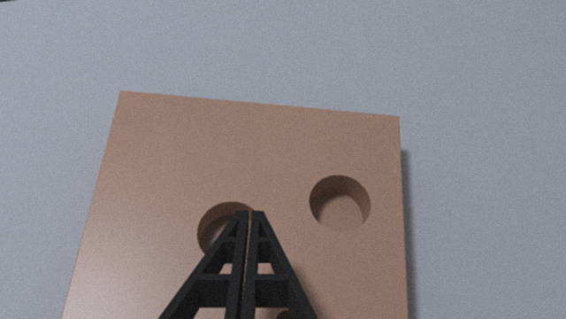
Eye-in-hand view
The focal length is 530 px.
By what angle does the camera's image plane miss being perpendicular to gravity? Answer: 28 degrees
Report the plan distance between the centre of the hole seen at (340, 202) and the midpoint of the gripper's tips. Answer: 1.6 inches
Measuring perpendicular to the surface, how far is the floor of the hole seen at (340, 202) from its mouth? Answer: 0.6 inches
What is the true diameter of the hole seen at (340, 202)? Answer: 0.9 inches
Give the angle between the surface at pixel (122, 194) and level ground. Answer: 0 degrees
